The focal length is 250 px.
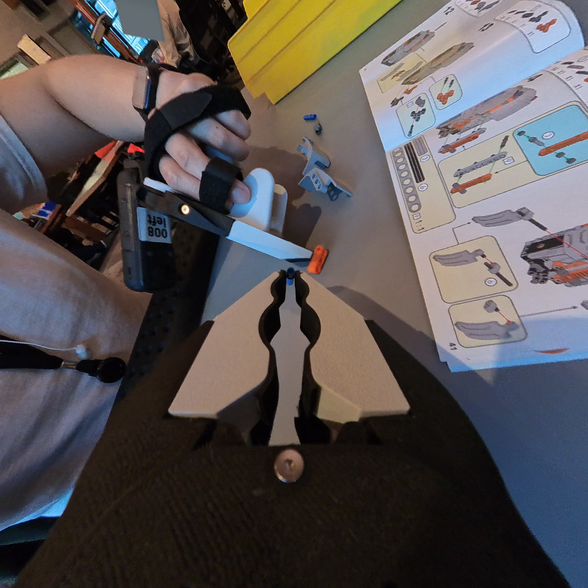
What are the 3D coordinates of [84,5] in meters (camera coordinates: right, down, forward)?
(-3.665, -5.054, 4.320)

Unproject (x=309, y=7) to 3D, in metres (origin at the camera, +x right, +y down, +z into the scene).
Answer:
(0.021, -0.374, 0.322)

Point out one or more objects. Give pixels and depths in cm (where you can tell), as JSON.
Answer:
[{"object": "short blue pin", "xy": [290, 280]}, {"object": "yellow box", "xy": [295, 41], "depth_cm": 35.2}, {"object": "counter", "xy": [366, 254], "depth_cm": 18.6}, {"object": "open instruction booklet", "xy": [477, 190], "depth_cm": 15.4}]

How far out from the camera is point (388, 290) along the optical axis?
164mm

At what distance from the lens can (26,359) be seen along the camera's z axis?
25.7cm

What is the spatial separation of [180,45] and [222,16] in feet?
1.77

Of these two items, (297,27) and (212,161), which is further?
(297,27)

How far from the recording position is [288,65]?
0.38 metres

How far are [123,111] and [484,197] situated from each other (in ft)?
1.23

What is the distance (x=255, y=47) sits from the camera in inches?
13.93

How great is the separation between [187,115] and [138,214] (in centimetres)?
9.7

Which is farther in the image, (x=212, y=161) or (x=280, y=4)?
(x=280, y=4)

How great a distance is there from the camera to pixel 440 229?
0.16 m

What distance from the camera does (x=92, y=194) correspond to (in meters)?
2.47

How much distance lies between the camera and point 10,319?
0.855 ft

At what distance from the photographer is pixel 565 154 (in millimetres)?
134

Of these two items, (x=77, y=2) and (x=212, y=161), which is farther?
(x=77, y=2)

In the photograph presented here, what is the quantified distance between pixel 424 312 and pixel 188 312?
0.753ft
